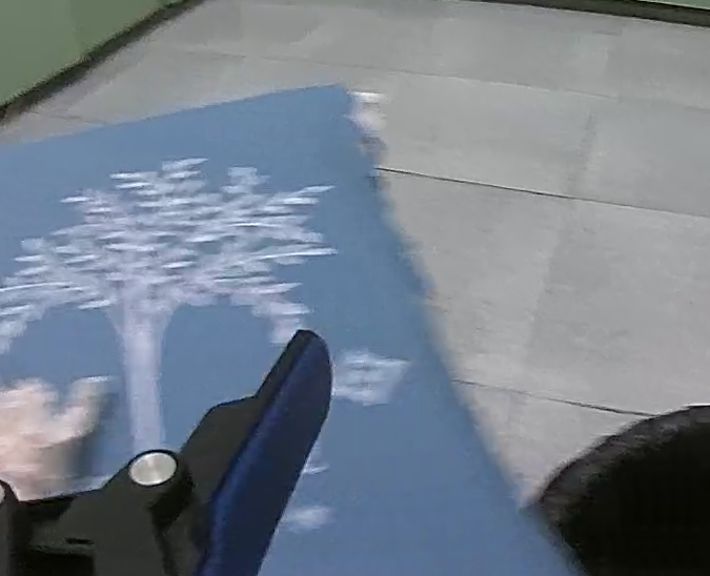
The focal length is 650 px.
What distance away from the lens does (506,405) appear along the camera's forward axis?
2.791 feet

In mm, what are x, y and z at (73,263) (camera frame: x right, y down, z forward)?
(-161, -7, 342)

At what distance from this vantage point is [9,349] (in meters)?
0.296

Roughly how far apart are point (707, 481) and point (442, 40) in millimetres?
1649

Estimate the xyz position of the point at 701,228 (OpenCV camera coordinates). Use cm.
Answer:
(62.6, -9.5, 104.9)

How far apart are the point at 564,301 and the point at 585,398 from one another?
0.196 meters

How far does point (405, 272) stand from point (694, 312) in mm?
775

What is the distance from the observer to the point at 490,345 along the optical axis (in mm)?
933

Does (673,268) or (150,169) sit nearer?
(150,169)

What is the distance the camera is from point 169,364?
11.07 inches

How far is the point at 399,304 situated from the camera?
0.291 meters

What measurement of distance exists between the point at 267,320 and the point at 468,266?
2.645 ft

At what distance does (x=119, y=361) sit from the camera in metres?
0.285

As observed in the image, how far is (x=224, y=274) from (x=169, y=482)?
248mm

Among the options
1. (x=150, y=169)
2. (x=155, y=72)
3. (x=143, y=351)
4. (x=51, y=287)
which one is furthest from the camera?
(x=155, y=72)

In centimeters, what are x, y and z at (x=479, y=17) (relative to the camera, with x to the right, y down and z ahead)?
(38.9, -89.2, 196.6)

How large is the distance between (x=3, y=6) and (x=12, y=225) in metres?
1.630

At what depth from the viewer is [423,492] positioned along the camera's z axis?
0.220 metres

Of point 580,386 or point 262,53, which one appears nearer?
point 580,386

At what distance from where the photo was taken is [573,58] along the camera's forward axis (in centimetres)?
165.1

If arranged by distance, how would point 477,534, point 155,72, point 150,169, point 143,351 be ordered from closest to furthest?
point 477,534 < point 143,351 < point 150,169 < point 155,72

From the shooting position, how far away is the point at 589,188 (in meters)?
1.185

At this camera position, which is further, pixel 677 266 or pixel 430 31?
pixel 430 31
